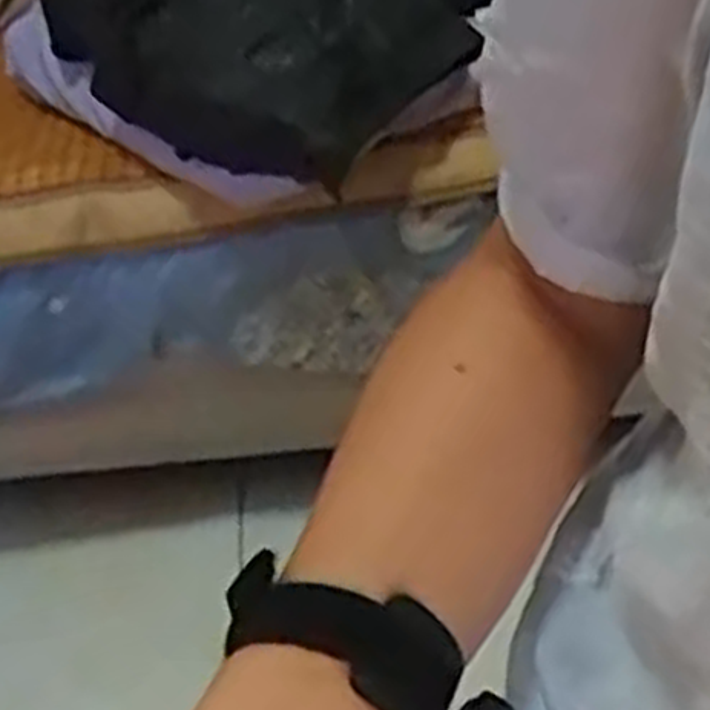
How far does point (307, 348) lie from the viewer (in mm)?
1056

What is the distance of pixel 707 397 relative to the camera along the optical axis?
306 mm

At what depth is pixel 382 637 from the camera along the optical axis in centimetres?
32.6

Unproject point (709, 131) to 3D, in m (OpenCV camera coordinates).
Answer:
(0.078, -0.050, 0.270)

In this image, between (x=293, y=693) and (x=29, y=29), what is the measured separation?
103.5 centimetres

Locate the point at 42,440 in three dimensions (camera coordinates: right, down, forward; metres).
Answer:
(-0.284, 0.078, 1.116)

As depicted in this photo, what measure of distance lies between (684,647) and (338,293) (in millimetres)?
771

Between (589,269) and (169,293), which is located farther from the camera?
(169,293)

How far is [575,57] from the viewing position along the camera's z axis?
0.318 metres

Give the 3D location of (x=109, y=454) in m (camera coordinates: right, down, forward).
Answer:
(-0.230, 0.094, 1.150)

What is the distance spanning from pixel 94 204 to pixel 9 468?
0.281 meters

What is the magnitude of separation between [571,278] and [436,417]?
0.060 m

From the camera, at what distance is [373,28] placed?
3.028 ft

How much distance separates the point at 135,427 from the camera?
113.4 cm

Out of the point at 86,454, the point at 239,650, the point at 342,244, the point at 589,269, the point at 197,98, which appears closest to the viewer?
the point at 239,650

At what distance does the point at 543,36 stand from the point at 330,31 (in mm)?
613

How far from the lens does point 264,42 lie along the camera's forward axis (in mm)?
929

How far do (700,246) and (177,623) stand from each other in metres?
0.895

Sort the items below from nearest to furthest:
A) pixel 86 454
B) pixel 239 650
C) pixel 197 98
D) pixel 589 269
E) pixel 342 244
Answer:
pixel 239 650, pixel 589 269, pixel 197 98, pixel 342 244, pixel 86 454

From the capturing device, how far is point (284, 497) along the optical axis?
3.956 ft

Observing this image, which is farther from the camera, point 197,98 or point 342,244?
point 342,244

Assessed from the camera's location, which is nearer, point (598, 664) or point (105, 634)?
point (598, 664)

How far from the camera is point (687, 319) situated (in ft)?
0.980
